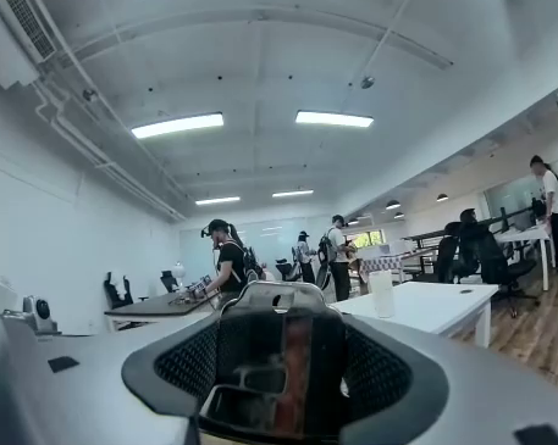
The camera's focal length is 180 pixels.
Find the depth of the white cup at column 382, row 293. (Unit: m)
approx. 0.602 metres

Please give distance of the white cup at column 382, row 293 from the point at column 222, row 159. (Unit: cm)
approx. 436.5 centimetres

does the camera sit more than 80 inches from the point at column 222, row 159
yes

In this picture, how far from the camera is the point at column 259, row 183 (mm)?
approx. 5867 millimetres

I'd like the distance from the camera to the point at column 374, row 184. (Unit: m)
approx. 4.107 metres

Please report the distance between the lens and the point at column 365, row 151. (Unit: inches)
approx. 163.4 inches

